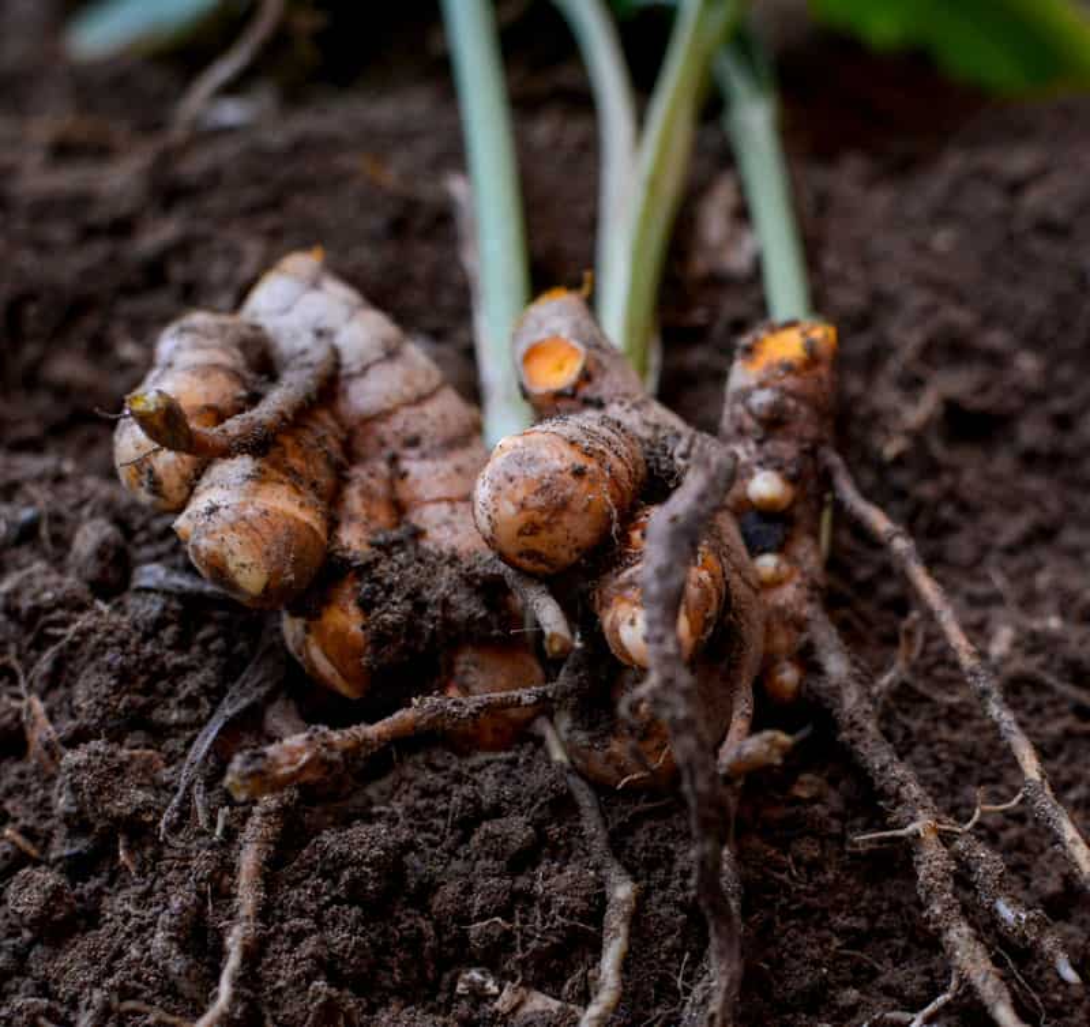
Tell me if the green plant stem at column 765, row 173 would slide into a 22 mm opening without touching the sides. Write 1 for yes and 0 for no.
1
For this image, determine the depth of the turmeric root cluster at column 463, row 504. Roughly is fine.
Approximately 311 mm.
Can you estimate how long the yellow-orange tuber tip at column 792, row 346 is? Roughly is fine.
Approximately 17 mm.
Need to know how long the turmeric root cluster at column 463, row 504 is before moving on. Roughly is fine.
Approximately 116 mm.
